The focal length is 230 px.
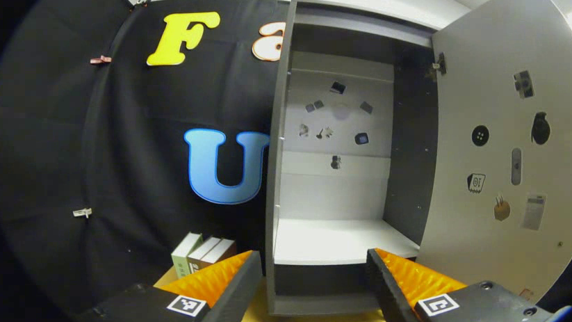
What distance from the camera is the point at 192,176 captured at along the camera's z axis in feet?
2.676

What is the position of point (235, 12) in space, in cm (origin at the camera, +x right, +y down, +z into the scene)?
(-25.8, -76.5, 79.1)

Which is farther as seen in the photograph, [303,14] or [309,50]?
[309,50]

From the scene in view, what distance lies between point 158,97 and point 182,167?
33.4 centimetres

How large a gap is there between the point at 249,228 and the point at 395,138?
0.681 meters

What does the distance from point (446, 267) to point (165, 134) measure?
3.243 ft

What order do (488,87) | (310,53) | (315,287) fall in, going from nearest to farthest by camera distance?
(488,87) → (315,287) → (310,53)

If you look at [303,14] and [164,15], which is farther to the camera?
[164,15]

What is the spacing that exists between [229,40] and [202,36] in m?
0.130

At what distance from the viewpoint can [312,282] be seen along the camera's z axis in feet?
1.910

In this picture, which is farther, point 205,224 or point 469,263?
point 205,224

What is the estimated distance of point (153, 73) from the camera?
742 mm

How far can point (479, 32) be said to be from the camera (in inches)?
9.45

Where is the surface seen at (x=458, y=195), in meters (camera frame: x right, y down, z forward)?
(0.339, 0.084, 0.342)

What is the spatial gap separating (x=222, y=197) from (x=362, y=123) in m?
0.613

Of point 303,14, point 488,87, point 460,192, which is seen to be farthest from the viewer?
point 303,14

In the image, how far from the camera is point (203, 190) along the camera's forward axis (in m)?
0.829

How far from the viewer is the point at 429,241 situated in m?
0.403

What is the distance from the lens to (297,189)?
2.335ft

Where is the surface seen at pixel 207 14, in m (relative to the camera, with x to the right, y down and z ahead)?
(-0.388, -0.741, 0.765)

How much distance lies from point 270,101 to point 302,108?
0.180m

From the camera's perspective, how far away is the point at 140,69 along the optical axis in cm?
72.1

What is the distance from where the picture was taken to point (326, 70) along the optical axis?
2.358ft
